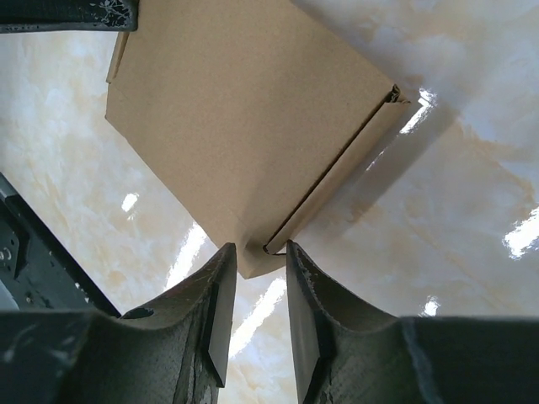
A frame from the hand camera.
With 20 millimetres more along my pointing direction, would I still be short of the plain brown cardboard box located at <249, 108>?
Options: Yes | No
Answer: Yes
